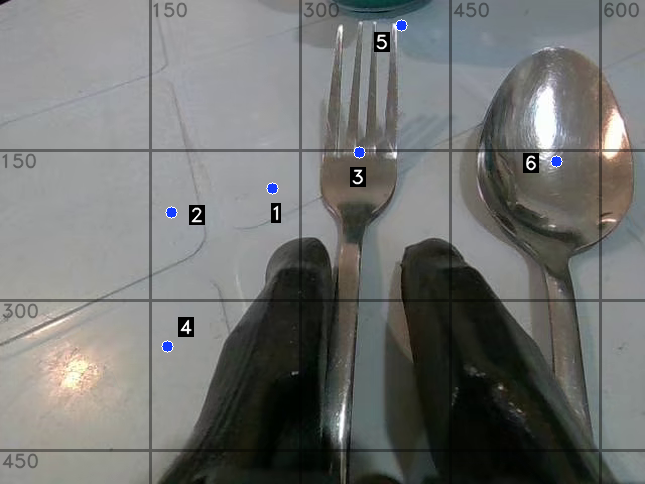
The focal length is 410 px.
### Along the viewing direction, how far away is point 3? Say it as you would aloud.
thirteen centimetres

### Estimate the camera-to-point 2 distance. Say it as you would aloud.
thirteen centimetres

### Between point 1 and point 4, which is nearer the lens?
point 4

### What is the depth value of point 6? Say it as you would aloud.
eleven centimetres

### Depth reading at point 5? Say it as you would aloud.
nineteen centimetres

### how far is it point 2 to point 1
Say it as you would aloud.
three centimetres

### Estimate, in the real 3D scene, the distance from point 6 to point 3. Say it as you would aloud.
six centimetres

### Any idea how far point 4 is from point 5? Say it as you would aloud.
seventeen centimetres

